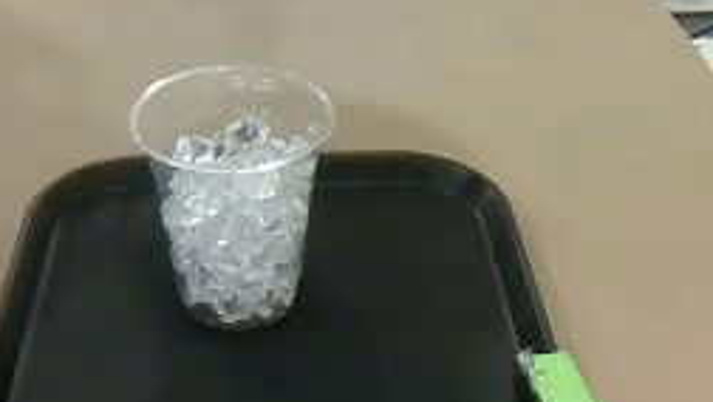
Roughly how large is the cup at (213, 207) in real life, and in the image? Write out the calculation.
True size ≈ 12.0 cm
Edges: (190, 310), (245, 67)
Apparent size = √((245 - 190)² + (310 - 67)²) = 249 px
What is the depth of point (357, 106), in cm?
66.5
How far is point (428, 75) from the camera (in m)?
0.697
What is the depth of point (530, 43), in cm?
73.7
